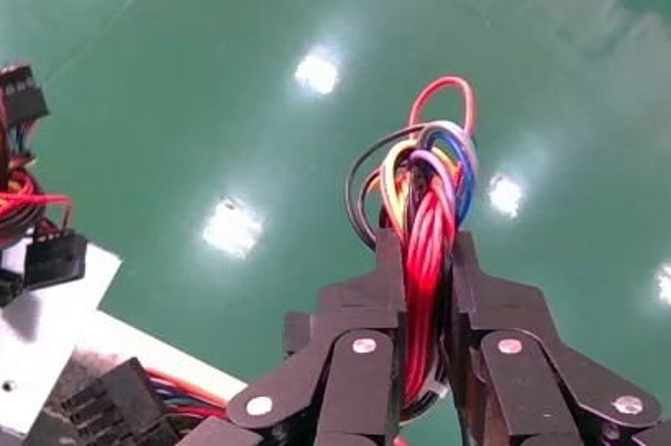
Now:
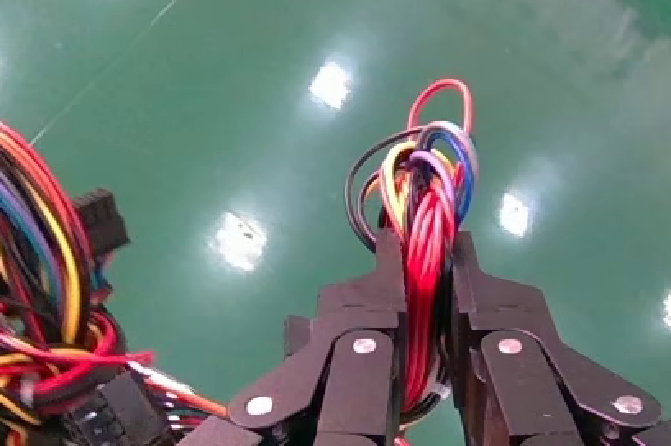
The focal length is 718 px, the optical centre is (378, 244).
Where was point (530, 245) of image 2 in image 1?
[522, 222]
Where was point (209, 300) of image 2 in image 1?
[197, 275]
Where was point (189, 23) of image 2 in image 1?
[171, 3]
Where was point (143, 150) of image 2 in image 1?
[127, 128]
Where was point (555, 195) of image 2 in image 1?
[544, 170]
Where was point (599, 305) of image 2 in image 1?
[588, 276]
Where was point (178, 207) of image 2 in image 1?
[163, 184]
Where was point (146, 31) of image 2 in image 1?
[128, 12]
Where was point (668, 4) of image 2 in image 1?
out of view
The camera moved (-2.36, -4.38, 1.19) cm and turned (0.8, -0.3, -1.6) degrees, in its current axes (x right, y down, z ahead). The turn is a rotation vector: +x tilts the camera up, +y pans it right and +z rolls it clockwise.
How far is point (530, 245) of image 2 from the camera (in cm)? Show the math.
Same point in image 1: (522, 222)
Lens distortion: small
Corrected for the turn = (522, 222) rotated by (-0.8, 0.3, 1.6) degrees = (526, 236)
Disparity in y = 236 - 245 = -9 px, too small to triangulate
Depth by eye ~ 237.1 cm
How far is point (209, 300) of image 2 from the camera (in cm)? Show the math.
Same point in image 1: (197, 275)
Lens distortion: small
Corrected for the turn = (197, 275) rotated by (-0.8, 0.3, 1.6) degrees = (200, 280)
Disparity in y = 280 - 300 = -20 px
Pixels from centre = 280 - 244 = 36 px
Depth = (focal length * move down - pixels from centre * move ahead) / disparity = (718 * (-4.38) - 36 * 1.19) / (-20) = (-3144.84 - 42.84) / (-20) = -3187.68 / (-20) = 159.4 cm
